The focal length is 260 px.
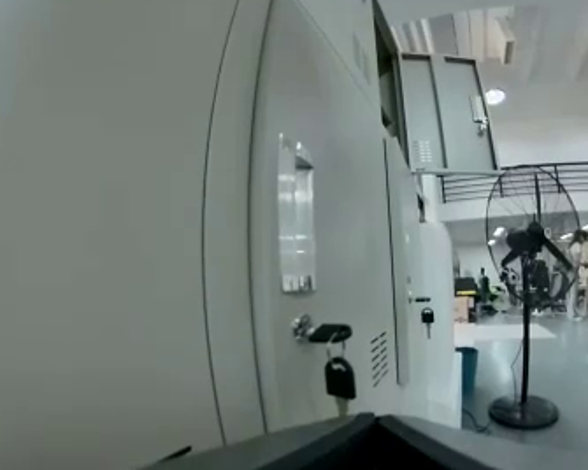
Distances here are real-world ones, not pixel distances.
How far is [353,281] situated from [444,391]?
57.6cm

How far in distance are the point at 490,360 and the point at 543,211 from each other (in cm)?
171.1

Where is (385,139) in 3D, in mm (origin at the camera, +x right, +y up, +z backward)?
(148, 170, -433)

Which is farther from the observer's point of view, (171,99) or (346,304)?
(346,304)

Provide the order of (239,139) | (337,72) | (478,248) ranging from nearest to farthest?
(239,139), (337,72), (478,248)

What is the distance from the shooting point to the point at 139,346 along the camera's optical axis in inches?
3.87

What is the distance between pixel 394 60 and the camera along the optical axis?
715 mm

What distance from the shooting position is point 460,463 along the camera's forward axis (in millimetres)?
44

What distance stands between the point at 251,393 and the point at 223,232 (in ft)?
0.291

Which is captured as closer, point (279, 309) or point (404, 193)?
point (279, 309)

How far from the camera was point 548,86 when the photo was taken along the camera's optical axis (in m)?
3.504

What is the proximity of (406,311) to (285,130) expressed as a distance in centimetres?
33.2

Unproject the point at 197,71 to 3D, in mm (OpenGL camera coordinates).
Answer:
(-55, 88, -139)

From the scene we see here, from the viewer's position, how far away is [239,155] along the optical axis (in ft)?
0.524

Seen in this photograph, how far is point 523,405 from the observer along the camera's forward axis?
919mm

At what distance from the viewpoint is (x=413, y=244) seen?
0.518m

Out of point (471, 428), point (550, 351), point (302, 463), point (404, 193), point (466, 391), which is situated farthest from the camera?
point (550, 351)

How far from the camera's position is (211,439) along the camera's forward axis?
108 millimetres

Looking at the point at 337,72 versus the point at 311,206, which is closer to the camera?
the point at 311,206

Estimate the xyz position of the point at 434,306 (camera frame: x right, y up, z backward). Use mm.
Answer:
(365, -184, -610)

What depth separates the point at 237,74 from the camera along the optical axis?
0.539ft

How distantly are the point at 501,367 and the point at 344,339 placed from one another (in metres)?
2.531

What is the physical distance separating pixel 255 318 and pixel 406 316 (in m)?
0.321
